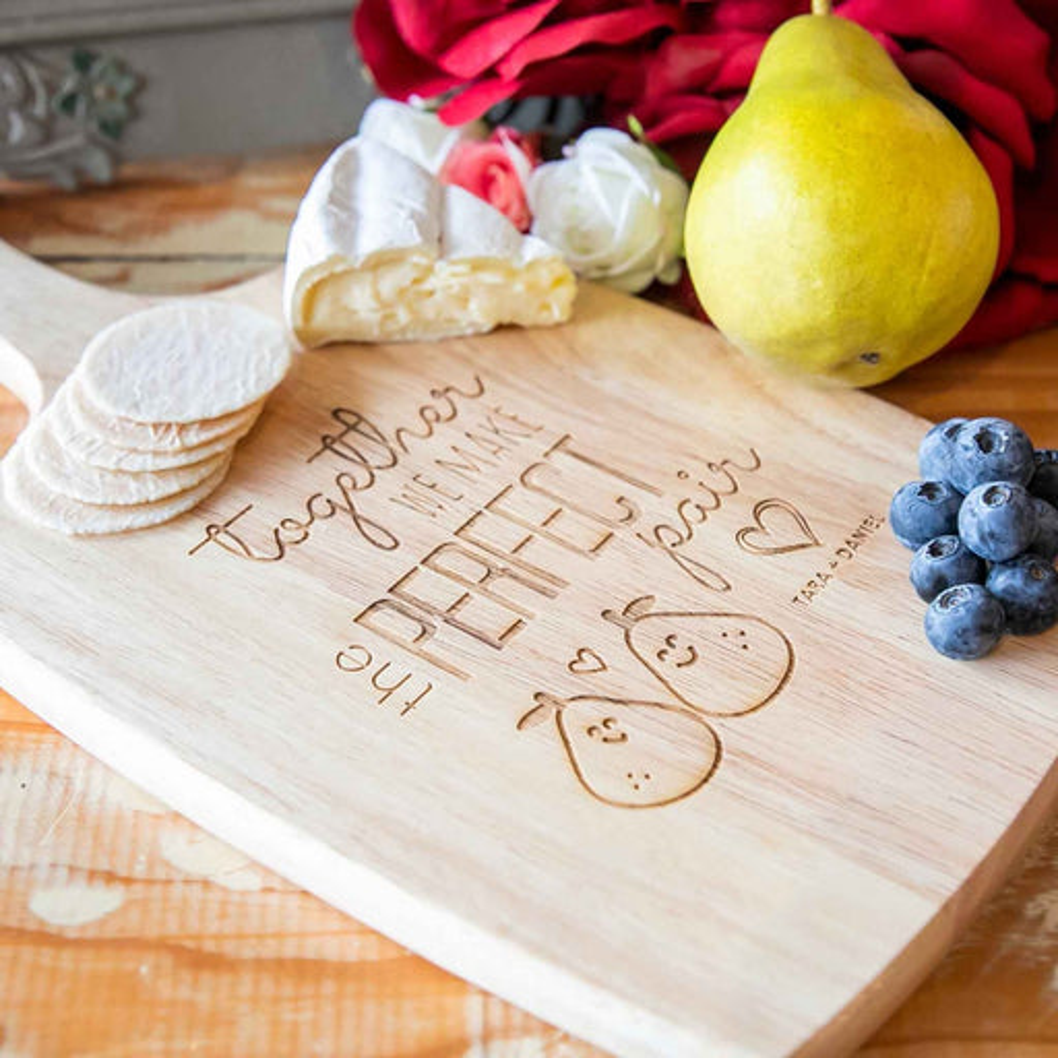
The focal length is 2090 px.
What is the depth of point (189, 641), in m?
0.442
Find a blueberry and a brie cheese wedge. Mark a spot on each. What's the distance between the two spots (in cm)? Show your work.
Blueberry: pixel (990, 455), depth ≈ 43.5 cm
Brie cheese wedge: pixel (410, 257), depth ≈ 50.4 cm
Gap in the image plane ≈ 13.5 cm
Depth gap = 50.4 - 43.5 = 6.9 cm
Distance = √(gap in the image plane² + depth gap²) = √(13.5² + 6.9²) = 15.2 cm
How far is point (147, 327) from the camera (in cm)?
49.1
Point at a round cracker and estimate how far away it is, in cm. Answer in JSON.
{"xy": [184, 362], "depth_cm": 48.5}
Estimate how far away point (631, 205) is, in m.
0.528
